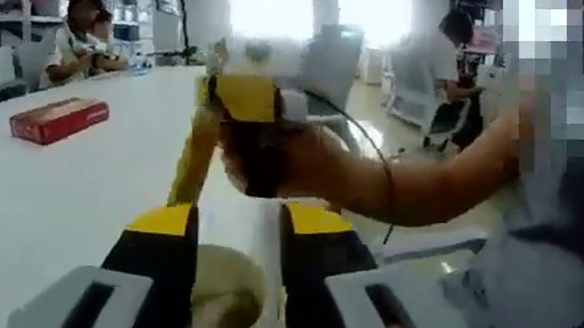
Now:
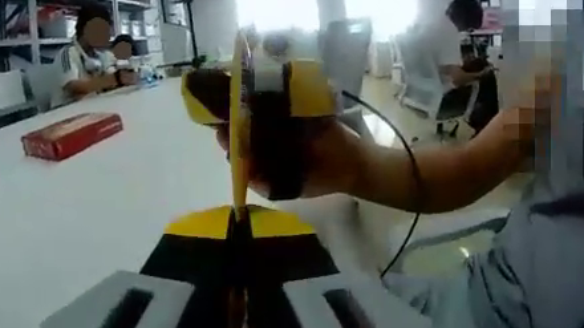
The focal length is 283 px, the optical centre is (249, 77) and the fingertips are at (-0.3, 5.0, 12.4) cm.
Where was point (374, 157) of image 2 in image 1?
[351, 166]
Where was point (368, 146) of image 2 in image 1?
[347, 155]
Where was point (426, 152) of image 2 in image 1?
[405, 166]
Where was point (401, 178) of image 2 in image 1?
[375, 189]
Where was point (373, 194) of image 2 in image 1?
[347, 202]
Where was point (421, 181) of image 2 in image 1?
[394, 194]
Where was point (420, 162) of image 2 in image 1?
[395, 176]
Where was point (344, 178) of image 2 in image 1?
[320, 183]
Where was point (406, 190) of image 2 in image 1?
[379, 201]
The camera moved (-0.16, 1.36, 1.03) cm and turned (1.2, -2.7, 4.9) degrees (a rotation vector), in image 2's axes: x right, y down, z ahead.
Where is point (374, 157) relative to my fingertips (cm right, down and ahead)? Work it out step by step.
Same point in image 1: (351, 166)
Lens distortion: too large to triangulate
Estimated depth ~ 25.7 cm
Right of the camera ~ 12.7 cm
Down from the camera ~ 8.0 cm
Offset = (right, down, depth) - fingertips = (12.7, 8.0, 25.7) - (-0.3, 5.0, 12.4) = (13.0, 3.0, 13.3) cm
Between the fingers? no
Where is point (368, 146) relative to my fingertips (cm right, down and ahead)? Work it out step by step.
Same point in image 1: (347, 155)
Lens distortion: too large to triangulate
Estimated depth ~ 26.3 cm
Right of the camera ~ 12.1 cm
Down from the camera ~ 7.0 cm
Offset = (right, down, depth) - fingertips = (12.1, 7.0, 26.3) - (-0.3, 5.0, 12.4) = (12.4, 2.0, 13.9) cm
Between the fingers? no
